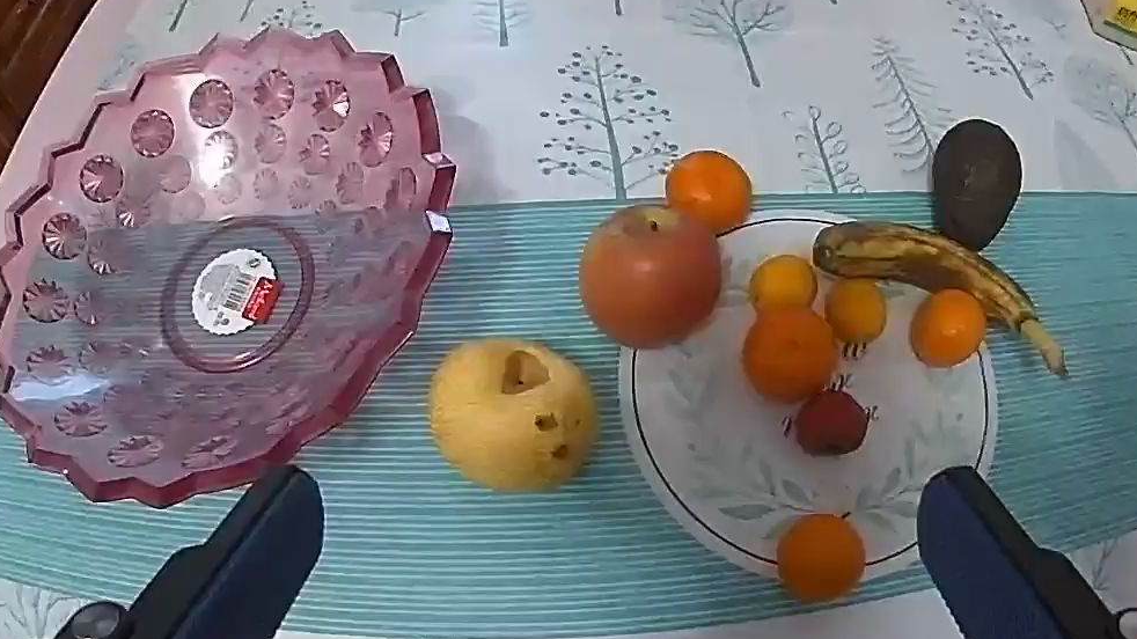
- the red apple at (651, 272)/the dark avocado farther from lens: The dark avocado
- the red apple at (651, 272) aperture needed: 65 millimeters
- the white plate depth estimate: 326 millimeters
